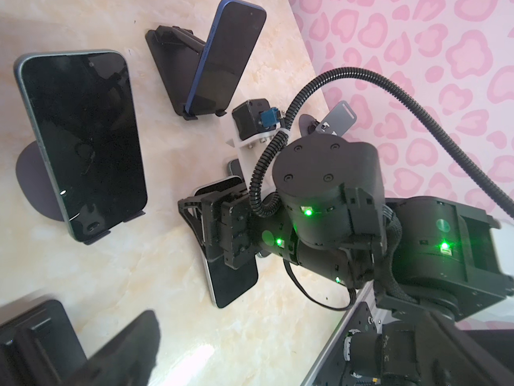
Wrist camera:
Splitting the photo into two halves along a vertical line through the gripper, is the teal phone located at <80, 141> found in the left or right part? Left.
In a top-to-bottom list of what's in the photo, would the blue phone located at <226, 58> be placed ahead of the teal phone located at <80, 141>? Yes.
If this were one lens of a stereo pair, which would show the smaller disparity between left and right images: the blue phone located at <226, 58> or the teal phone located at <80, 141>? The blue phone.
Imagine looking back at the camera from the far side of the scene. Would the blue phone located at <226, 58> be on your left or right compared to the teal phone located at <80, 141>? Left.
